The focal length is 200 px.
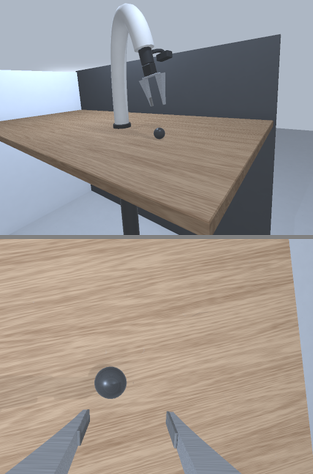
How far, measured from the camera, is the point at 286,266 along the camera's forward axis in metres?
0.344

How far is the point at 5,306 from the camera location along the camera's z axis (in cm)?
23.9

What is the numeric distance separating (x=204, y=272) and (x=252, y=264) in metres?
0.079

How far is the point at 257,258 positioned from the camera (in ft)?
1.084

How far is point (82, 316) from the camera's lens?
0.266m

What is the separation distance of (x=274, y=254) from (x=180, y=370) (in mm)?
226

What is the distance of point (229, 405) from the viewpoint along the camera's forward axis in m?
0.336

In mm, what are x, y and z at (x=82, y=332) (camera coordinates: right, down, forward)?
(-103, -32, 268)

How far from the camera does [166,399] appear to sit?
307mm

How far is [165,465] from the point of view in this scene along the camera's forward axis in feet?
1.031

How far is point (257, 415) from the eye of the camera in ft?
1.151

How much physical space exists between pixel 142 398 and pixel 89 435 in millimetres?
93

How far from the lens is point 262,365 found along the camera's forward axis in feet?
1.136

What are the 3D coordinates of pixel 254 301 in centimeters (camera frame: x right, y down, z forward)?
(14.6, -8.4, 33.4)

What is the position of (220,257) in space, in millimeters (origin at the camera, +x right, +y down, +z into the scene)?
(90, -144, 314)
